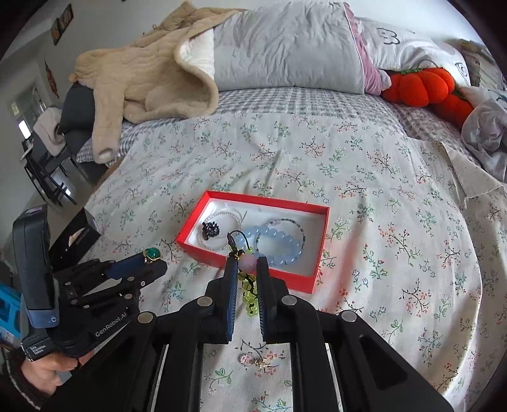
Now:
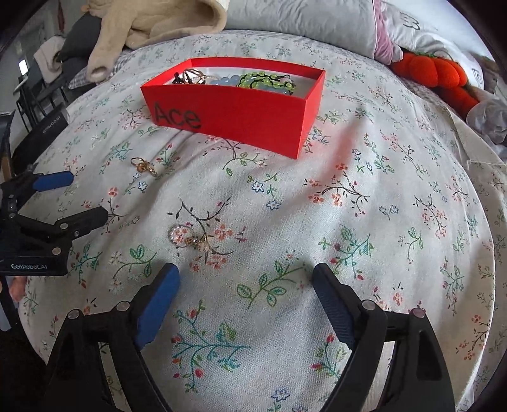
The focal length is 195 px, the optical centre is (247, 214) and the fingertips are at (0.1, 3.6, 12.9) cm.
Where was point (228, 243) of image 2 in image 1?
[275, 360]
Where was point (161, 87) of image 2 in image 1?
[199, 249]
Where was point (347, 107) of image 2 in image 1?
[350, 207]
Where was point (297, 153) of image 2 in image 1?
[312, 290]
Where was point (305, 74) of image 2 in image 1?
[313, 211]
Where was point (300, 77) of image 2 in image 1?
[309, 214]
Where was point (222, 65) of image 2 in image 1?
[238, 200]
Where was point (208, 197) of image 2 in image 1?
[258, 335]
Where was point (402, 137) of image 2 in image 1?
[399, 222]
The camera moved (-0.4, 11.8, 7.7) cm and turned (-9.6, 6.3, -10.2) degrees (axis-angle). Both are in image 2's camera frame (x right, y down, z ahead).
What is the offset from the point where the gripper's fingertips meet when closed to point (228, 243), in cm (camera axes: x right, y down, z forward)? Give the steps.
Match in image 1: (275, 360)
Lens distortion: too large to triangulate
Estimated depth ≈ 12.3 cm
Right of the camera = (x − centre x) × depth ÷ focal length = (228 − 247) × 12.3 ÷ 195 = -1.2 cm
Down from the camera = (y − centre y) × depth ÷ focal length = (243 − 214) × 12.3 ÷ 195 = 1.8 cm
From the fingertips = (right, down, depth) − fingertips = (-1.2, 1.8, 12.3) − (0.1, 3.6, 12.9) = (-1.3, -1.8, -0.6) cm
If I closed now, would that point be between the fingertips? no
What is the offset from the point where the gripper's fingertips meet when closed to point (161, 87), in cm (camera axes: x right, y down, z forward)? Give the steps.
Match in image 1: (199, 249)
Lens distortion: too large to triangulate
Estimated depth ≈ 15.1 cm
Right of the camera ≈ -8.6 cm
Down from the camera ≈ -12.7 cm
From the fingertips = (right, down, depth) − fingertips = (-8.6, -12.7, 15.1) − (0.1, 3.6, 12.9) = (-8.7, -16.3, 2.2) cm
If I closed now, would that point be between the fingertips? no
